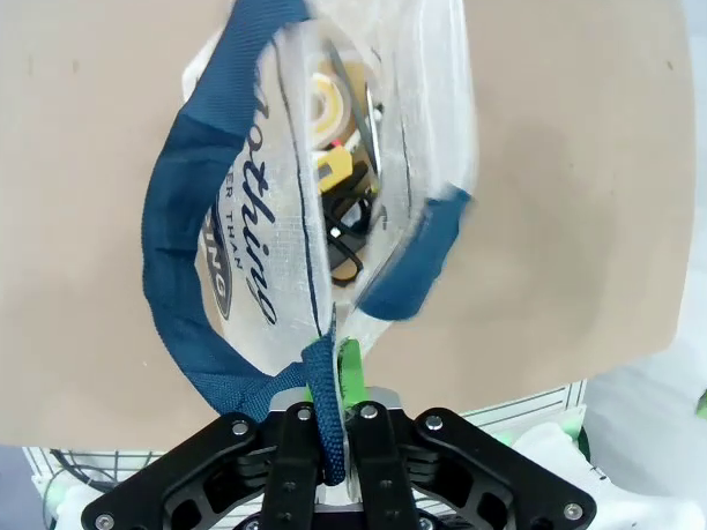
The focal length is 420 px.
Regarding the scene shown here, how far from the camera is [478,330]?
0.469 meters

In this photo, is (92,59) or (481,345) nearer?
(92,59)

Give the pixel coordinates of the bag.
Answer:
[275,217]

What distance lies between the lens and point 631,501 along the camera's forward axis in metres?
0.517

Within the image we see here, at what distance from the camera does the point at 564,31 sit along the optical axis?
1.343 feet

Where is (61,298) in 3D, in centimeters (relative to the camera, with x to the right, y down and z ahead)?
(-28.4, 3.2, 33.9)

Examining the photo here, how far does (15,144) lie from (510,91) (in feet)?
1.670

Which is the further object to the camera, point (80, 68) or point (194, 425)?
point (194, 425)

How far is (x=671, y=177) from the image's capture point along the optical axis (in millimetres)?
512

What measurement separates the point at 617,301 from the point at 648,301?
91mm

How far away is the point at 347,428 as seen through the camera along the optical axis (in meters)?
0.110

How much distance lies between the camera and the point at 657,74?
1.525ft

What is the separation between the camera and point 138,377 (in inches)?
14.87

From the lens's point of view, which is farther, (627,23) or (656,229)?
(656,229)

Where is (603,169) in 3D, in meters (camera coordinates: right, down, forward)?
(0.324, -0.125, 0.467)

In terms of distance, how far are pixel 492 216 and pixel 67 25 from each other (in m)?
0.479

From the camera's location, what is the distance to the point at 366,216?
15.48 inches

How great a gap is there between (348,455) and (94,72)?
1.252 ft
